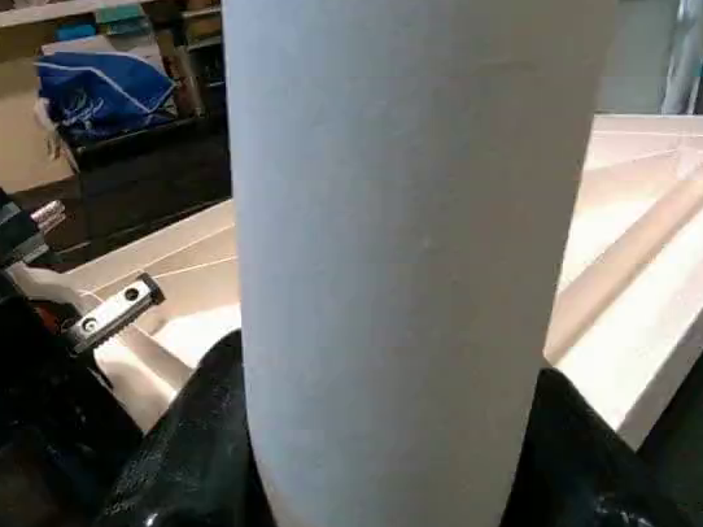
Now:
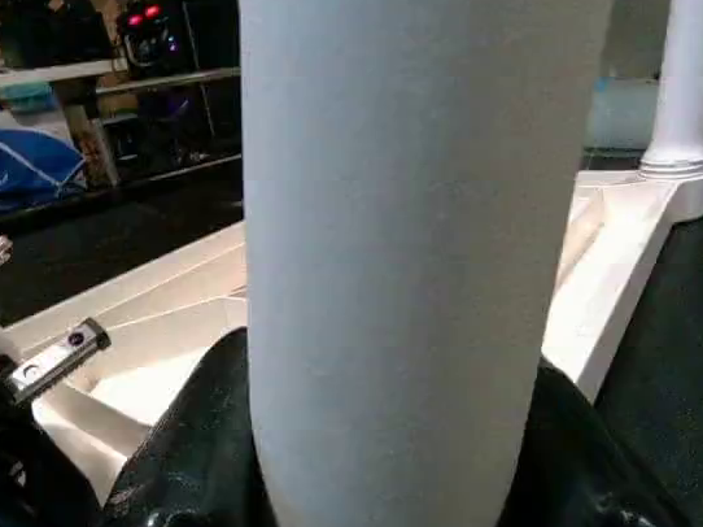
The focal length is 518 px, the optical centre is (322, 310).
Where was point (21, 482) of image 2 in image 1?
[83, 421]
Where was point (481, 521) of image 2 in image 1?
on the gripper
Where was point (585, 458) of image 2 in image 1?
on the gripper
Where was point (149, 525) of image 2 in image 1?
on the gripper
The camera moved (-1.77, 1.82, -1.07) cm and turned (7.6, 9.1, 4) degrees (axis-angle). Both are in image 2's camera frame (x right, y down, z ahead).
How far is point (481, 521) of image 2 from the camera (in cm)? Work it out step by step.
Same point in image 1: it moves with the camera, so can't triangulate
Depth: about 6.5 cm
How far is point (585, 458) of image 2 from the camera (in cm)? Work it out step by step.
Same point in image 1: it moves with the camera, so can't triangulate
Depth: about 6.1 cm
